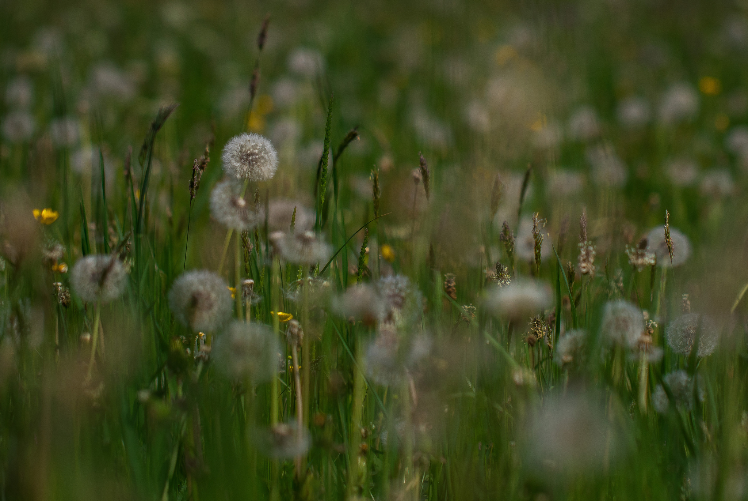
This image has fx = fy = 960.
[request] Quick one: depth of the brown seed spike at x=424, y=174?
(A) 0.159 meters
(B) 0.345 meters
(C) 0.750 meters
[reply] (C)
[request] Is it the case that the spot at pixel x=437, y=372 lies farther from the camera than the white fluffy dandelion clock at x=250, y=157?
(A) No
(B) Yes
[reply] (A)
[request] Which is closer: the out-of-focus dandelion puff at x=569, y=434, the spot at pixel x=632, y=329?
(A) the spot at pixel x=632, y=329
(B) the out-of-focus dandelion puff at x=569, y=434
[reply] (B)
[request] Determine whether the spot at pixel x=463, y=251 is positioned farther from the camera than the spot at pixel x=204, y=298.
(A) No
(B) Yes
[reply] (B)
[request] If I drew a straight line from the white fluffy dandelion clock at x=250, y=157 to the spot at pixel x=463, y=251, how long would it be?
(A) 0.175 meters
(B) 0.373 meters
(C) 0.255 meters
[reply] (C)
